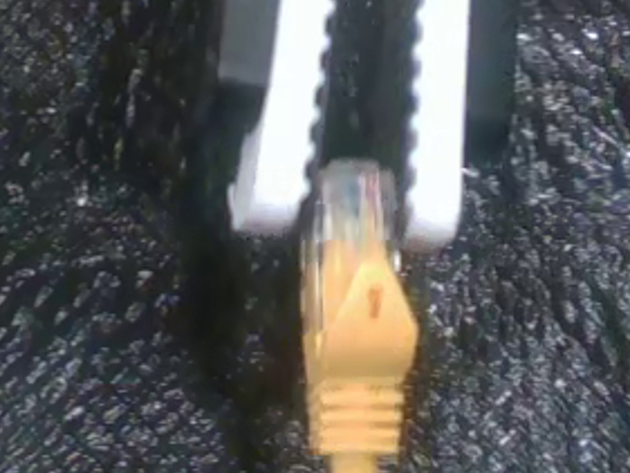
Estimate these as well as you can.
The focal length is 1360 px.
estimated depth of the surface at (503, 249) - 0.45 m.
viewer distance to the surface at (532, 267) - 0.45 m.
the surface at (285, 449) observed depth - 0.42 m.
